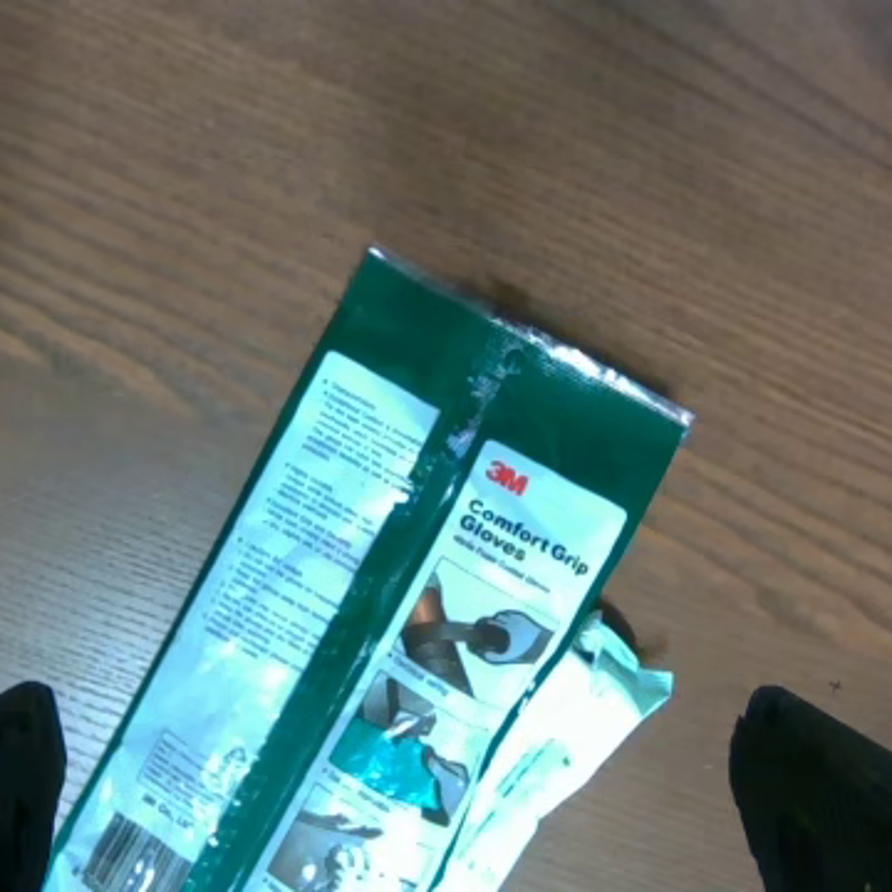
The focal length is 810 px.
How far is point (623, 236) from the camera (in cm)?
32.4
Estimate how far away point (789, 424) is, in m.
0.332
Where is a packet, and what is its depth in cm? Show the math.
Location: (467, 457)
Opposite edges: (206, 564), (510, 726)
Size in pixels = sqrt((510 - 206)**2 + (726 - 564)**2) = 344 px
True size ~ 13.0 cm
Depth = focal length * true size / size in pixels = 810 * 13.0 / 344 = 30.6 cm
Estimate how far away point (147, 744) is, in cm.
30.9
